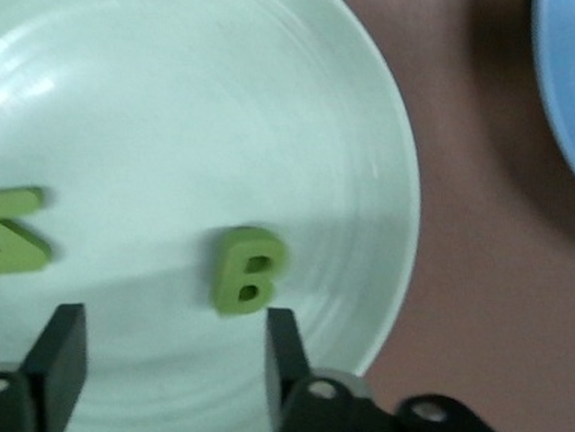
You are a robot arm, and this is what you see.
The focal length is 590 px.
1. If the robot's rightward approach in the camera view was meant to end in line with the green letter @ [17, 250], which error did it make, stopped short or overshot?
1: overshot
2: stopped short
1
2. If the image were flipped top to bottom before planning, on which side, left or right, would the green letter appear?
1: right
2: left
2
